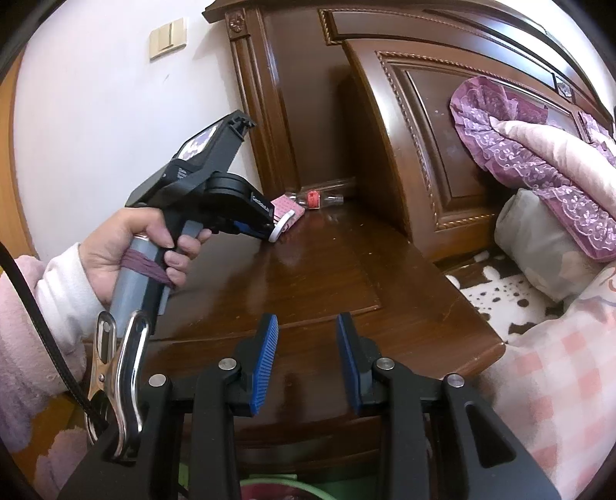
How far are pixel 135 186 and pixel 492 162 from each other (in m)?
0.645

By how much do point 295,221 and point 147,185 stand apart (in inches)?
9.07

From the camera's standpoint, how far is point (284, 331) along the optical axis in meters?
0.156

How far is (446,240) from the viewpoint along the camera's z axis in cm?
25.1

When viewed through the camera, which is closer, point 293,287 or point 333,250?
point 293,287

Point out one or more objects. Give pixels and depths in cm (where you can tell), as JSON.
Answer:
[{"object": "paper", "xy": [287, 206]}, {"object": "carved headboard", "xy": [443, 135], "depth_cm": 24.3}, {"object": "green-rimmed container", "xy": [270, 485]}]

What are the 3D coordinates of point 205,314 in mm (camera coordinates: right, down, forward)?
(-89, 48, 187)

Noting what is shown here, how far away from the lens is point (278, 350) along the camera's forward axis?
0.142 meters

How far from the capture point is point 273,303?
18.7cm

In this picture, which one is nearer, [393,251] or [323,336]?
[323,336]

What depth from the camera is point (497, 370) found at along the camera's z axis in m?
0.107

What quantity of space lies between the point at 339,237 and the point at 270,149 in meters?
0.213

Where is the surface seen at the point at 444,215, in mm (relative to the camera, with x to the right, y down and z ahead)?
(166, -52, 252)

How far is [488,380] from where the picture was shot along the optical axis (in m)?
0.111

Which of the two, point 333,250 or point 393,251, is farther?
point 333,250

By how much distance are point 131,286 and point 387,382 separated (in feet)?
0.534

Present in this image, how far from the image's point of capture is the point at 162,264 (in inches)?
6.18

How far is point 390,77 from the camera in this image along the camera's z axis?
0.783 feet
